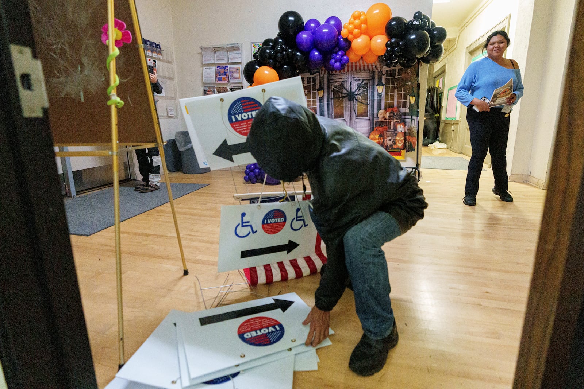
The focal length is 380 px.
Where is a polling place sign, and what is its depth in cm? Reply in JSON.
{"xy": [232, 120], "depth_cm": 187.1}
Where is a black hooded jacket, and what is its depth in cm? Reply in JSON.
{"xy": [333, 179], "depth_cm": 146.8}
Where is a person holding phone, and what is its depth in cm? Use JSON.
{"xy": [488, 116], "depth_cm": 329.3}
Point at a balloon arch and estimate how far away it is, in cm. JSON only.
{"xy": [345, 43], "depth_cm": 402.5}
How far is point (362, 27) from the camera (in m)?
3.92
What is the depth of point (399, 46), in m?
3.84
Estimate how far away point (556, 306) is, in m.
0.86
